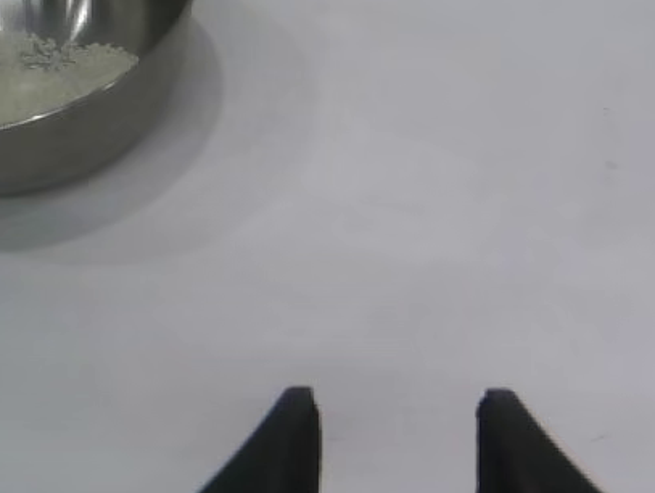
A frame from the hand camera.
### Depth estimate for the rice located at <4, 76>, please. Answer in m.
The camera is 0.46 m from the rice located at <4, 76>.

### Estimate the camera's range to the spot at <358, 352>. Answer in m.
0.37 m, roughly.

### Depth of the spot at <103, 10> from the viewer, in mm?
Estimated at 473 mm.

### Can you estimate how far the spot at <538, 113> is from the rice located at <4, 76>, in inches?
Best guess: 11 in.

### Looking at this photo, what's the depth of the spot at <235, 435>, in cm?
The spot at <235, 435> sits about 34 cm away.

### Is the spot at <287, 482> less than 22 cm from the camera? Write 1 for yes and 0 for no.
1

